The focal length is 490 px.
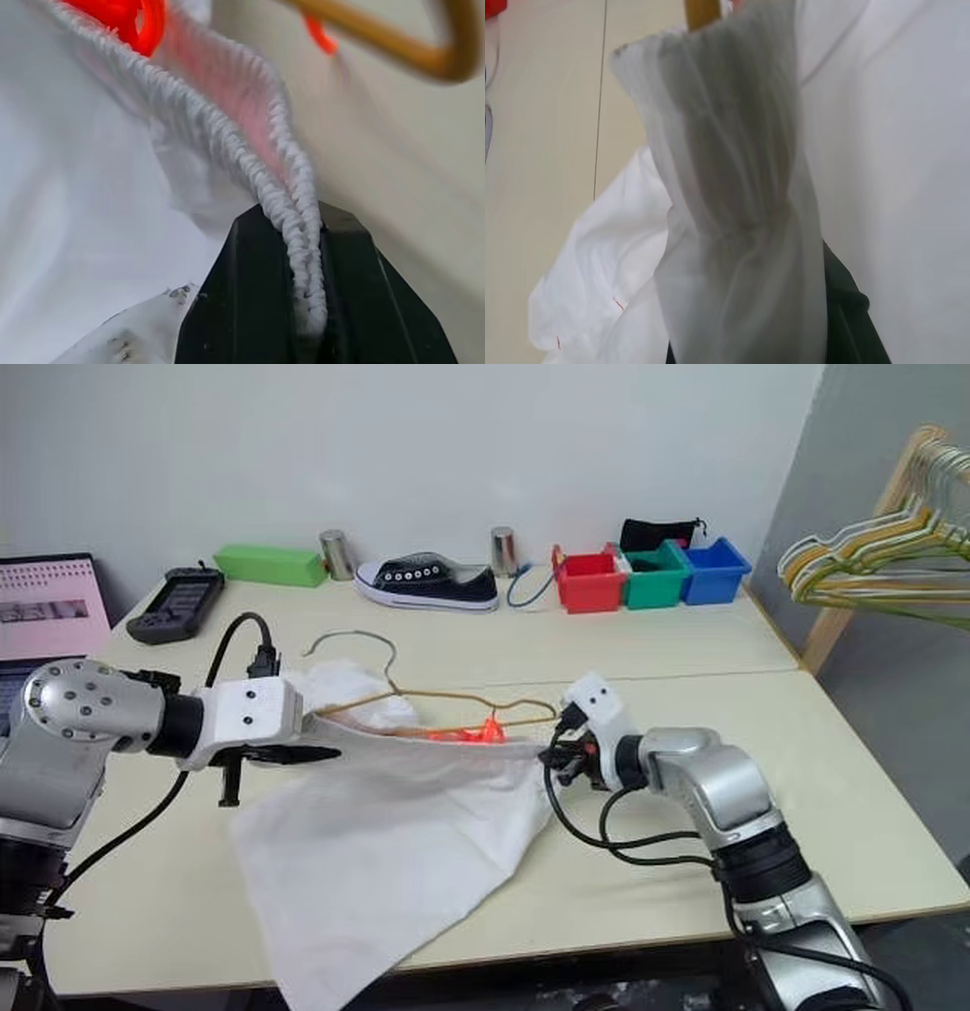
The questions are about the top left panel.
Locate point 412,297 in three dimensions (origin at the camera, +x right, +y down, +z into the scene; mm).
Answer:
(23, 15, 65)

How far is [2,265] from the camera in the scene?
16.8 cm

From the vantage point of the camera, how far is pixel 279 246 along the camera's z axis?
7.0 cm

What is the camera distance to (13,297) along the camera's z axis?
16.0 cm

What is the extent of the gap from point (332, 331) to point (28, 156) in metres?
0.158

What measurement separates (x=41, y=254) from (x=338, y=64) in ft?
0.446

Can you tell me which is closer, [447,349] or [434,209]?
[447,349]

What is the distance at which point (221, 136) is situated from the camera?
8.4 cm

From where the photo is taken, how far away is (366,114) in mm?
189

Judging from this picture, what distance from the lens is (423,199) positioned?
0.169 m

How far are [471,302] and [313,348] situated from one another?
104 mm

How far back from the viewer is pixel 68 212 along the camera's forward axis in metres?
0.171

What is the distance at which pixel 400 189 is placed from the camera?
0.172m

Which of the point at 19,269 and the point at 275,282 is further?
the point at 19,269

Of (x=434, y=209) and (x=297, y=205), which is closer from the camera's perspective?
(x=297, y=205)

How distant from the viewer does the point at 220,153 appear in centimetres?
8.7

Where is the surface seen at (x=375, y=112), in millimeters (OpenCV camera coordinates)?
(52, -27, 189)

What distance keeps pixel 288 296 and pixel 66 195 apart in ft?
0.430

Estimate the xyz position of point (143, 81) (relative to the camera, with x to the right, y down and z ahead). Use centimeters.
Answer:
(-2.0, -2.0, 9.7)

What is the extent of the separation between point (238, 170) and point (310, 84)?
0.411 ft
